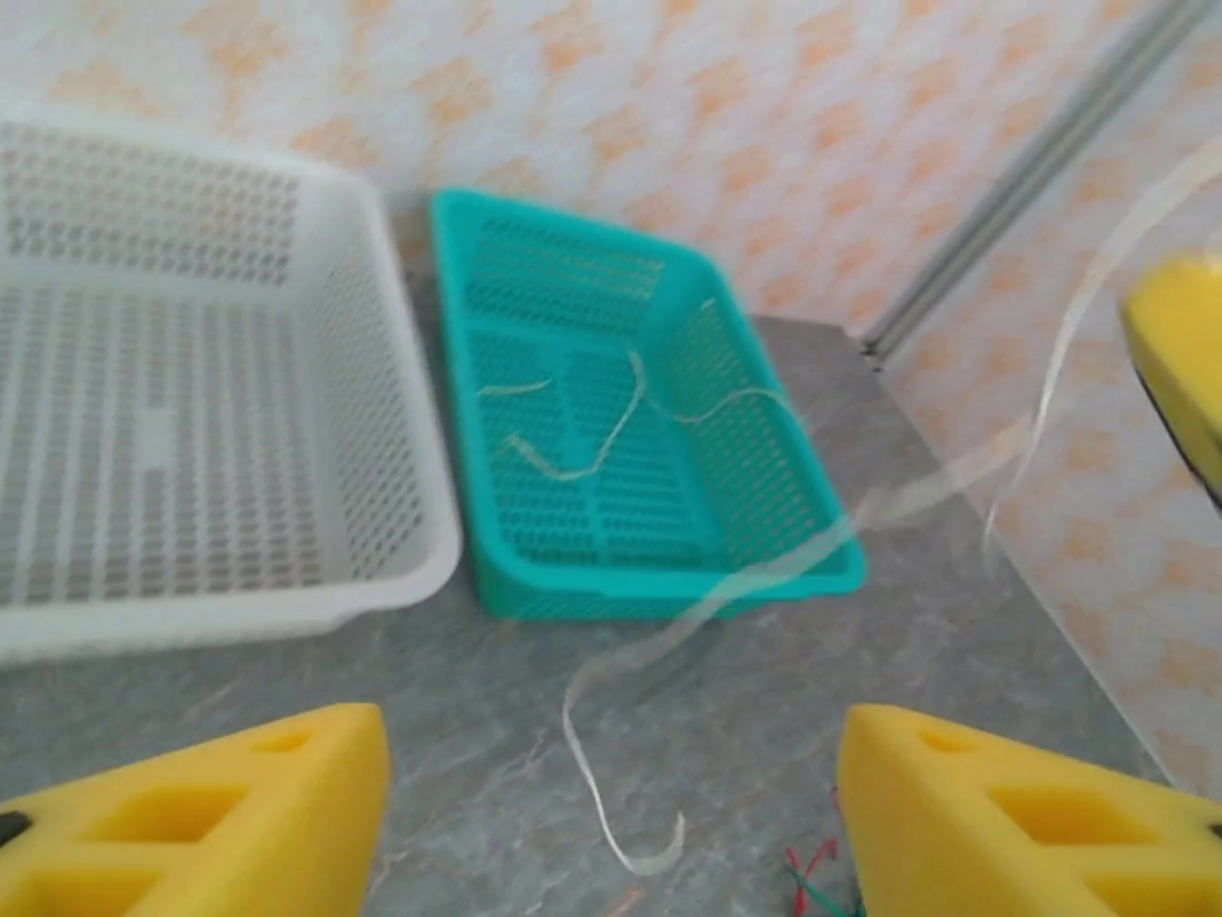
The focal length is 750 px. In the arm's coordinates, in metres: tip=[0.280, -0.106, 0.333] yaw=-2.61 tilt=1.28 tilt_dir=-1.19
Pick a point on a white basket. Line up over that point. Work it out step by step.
White basket: pixel (226, 472)
Going straight down, the gripper lands: below the picture
Offset right in the picture: about -0.112 m
Offset up in the picture: about 0.270 m
Picture right, in the arm's axes = (cos(yaw), sin(yaw)) = (cos(-2.61), sin(-2.61)) = (-0.862, -0.507)
Picture up, in the arm's axes = (-sin(yaw), cos(yaw)) = (0.507, -0.862)
Move = offset right * picture right + offset up * picture up = -0.112 * (-0.862, -0.507) + 0.270 * (0.507, -0.862) = (0.233, -0.176) m
New position = tip + move = (0.280, -0.106) + (0.233, -0.176) = (0.513, -0.282) m
Distance to move = sqrt(0.233^2 + (-0.176)^2) = 0.292 m
Lined up before the move (within 0.02 m)? 0.292 >= 0.02, so no
